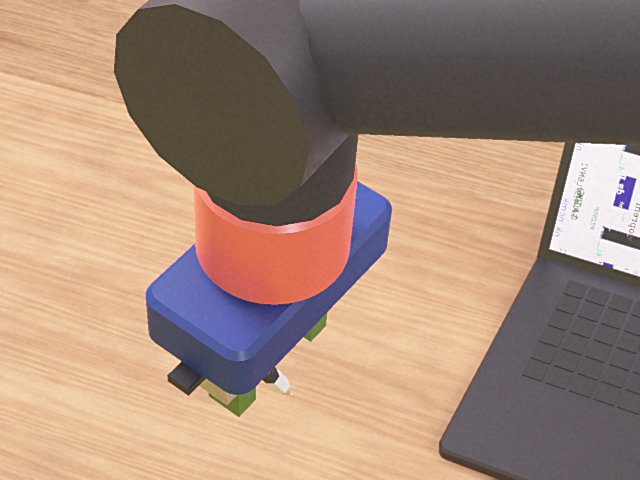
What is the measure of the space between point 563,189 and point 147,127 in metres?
0.650

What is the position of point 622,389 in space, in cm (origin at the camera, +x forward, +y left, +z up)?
(103.3, -23.0, -11.3)

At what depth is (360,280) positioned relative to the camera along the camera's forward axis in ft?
3.741

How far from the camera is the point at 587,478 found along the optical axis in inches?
38.40

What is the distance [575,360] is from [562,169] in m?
0.162

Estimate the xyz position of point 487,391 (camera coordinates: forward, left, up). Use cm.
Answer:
(103.5, -12.7, -11.5)

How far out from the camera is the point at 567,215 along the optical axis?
1118mm

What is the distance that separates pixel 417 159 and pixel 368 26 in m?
1.989

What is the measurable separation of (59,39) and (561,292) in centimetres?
183.7

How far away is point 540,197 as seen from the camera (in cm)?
235.7

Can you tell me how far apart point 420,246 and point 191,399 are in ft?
0.811

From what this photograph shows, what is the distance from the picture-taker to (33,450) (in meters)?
1.024

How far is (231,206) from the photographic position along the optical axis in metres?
0.554

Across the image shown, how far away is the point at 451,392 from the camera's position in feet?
3.449

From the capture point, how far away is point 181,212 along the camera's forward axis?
1207 millimetres

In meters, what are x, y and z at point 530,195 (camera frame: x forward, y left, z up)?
(2.361, -0.365, 0.077)

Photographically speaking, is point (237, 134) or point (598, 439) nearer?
point (237, 134)

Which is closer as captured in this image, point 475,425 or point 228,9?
point 228,9

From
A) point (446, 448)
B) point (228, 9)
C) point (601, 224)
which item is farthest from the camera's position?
point (601, 224)

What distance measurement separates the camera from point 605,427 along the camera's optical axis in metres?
1.007

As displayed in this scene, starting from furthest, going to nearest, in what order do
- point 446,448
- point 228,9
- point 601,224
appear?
point 601,224 > point 446,448 > point 228,9

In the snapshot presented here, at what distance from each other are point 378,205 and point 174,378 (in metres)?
0.124
